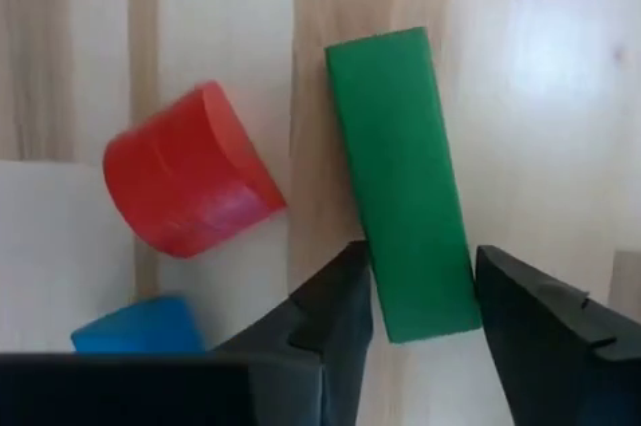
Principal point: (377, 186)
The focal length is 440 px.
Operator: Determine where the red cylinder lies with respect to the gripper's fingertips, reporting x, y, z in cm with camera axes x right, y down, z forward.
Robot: -5.5, -2.3, -0.9
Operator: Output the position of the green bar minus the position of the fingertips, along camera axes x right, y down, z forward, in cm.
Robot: -0.7, -2.1, -0.7
